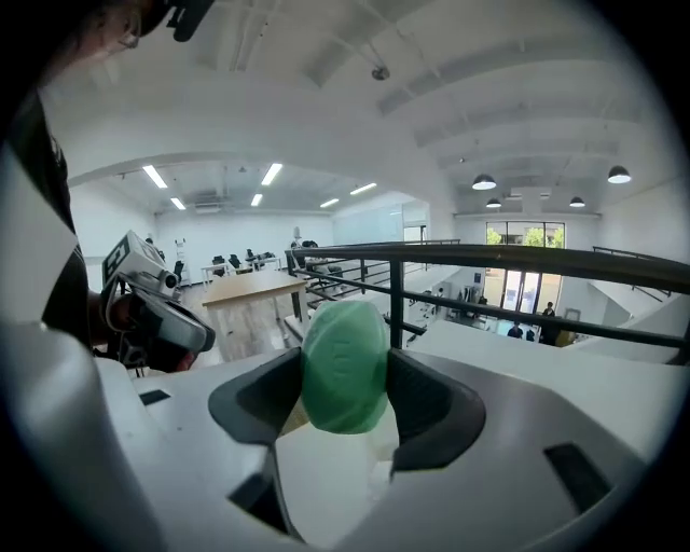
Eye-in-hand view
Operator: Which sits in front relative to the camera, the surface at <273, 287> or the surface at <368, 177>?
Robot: The surface at <273, 287>.
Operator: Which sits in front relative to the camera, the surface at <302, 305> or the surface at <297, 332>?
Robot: The surface at <302, 305>.
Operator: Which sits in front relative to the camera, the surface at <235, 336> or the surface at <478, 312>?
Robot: The surface at <478, 312>.
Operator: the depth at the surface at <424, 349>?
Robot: 38 cm.
